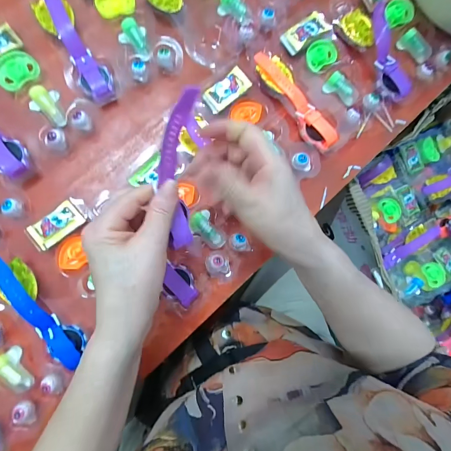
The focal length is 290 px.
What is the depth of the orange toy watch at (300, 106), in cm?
37.7
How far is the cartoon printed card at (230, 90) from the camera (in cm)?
36.9
